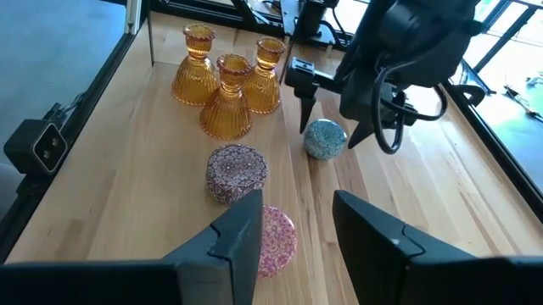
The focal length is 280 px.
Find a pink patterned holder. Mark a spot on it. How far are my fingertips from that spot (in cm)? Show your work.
Where the fingertips would meet: pixel (303, 199), depth ~ 10.9 cm
Pink patterned holder: pixel (277, 250), depth ~ 23.6 cm
Forward = object depth - fingertip depth = 23.6 - 10.9 = 12.7 cm
Right of the fingertips ~ -1.0 cm
Down from the fingertips ~ 6.6 cm
Straight-line distance = sqrt(forward**2 + right**2 + down**2) = sqrt(12.7**2 + (-1.0)**2 + 6.6**2) = 14.3 cm
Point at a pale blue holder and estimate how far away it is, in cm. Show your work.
Location: (325, 136)
Edges: (315, 158), (333, 121)
Apparent span = sqrt((333 - 315)**2 + (158 - 121)**2) = 41 px
True span ~ 6.5 cm
Depth = focal length * true span / apparent span = 280 * 6.5 / 41 = 44.4 cm
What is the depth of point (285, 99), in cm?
51.3
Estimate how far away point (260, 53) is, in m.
0.361
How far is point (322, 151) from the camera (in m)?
0.408
